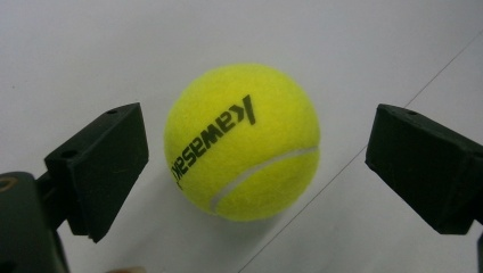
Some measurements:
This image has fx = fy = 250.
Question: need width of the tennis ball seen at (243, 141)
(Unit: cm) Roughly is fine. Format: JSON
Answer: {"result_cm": 6}

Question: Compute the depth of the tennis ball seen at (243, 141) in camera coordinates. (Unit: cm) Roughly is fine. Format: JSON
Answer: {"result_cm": 8}

